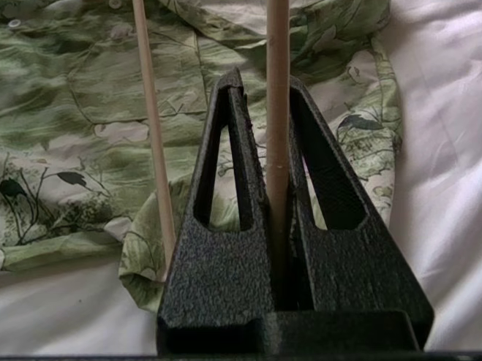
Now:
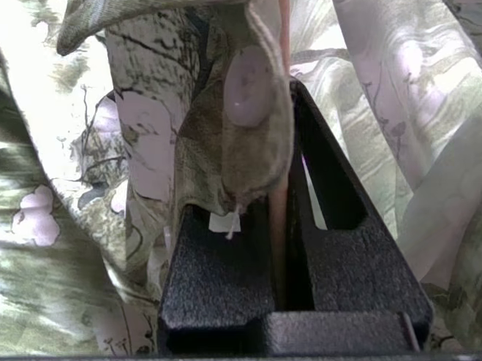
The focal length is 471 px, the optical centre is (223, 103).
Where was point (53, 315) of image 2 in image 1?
out of view
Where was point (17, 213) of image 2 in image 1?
out of view
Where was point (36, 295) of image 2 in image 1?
out of view
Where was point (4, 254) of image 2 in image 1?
out of view
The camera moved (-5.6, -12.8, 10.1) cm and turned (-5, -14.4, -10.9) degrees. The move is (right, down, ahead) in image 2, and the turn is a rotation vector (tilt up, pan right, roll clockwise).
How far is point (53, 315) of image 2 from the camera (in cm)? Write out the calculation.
Match in image 1: out of view, so can't triangulate
Depth ≈ 30.4 cm
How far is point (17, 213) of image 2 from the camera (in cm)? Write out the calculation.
Match in image 1: out of view, so can't triangulate
Depth ≈ 34.8 cm
